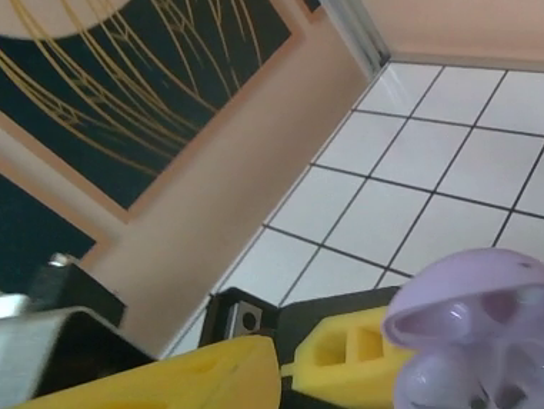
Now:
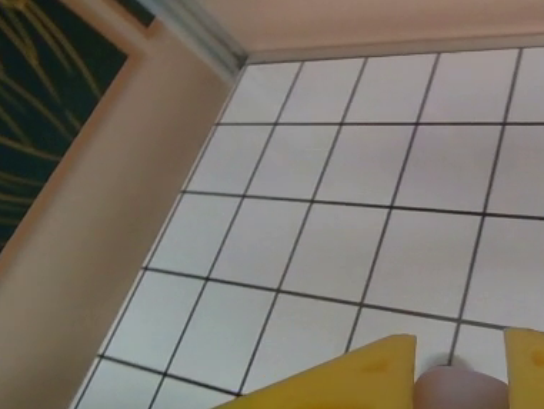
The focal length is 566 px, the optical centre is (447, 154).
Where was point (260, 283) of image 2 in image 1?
[371, 259]
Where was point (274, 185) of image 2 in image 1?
[399, 172]
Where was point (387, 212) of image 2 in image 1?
[507, 214]
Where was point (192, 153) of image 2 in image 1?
[325, 132]
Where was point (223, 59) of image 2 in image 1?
[368, 54]
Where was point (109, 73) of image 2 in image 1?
[272, 46]
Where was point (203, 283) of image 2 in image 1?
[316, 249]
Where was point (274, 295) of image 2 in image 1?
[383, 272]
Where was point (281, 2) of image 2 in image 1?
[437, 7]
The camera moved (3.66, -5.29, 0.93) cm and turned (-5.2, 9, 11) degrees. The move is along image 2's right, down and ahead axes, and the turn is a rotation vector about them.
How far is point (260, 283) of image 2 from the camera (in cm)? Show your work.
Same point in image 1: (371, 259)
Lens distortion: small
Corrected for the turn = (371, 259) rotated by (5.2, -9, -11) degrees = (297, 231)
Disparity in y = 231 - 283 = -52 px
Pixels from centre = 231 - 154 = 77 px
Depth = (focal length × move down - pixels from centre × move ahead) / disparity = (566 × (-5.29) - 77 × 0.93) / (-52) = (-2994.14 - 71.61) / (-52) = -3065.75 / (-52) = 59.0 cm
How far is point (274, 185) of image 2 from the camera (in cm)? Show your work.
Same point in image 1: (399, 172)
Lens distortion: small
Corrected for the turn = (399, 172) rotated by (5.2, -9, -11) degrees = (307, 138)
Disparity in y = 138 - 185 = -47 px
Pixels from centre = 138 - 154 = -16 px
Depth = (focal length × move down - pixels from centre × move ahead) / disparity = (566 × (-5.29) - (-16) × 0.93) / (-47) = (-2994.14 - (-14.88)) / (-47) = -2979.26 / (-47) = 63.4 cm
